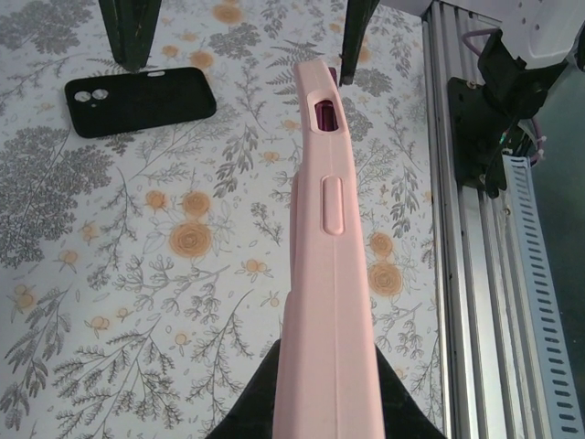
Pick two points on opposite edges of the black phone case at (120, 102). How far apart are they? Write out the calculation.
Real size ≈ 15.3 cm
Edges: (70, 111), (209, 88)
Size in pixels = √((209 - 70)² + (111 - 88)²) = 141 px
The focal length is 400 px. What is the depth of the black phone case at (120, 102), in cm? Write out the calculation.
Distance from the camera = focal length × real size / size in pixels = 400 × 15.3 / 141 = 43.4 cm
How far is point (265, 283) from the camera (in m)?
0.39
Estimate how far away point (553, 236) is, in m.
0.51
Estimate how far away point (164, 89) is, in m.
0.46
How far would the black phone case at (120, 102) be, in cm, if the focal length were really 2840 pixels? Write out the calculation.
Distance from the camera = focal length × real size / size in pixels = 2840 × 15.3 / 141 = 308.2 cm
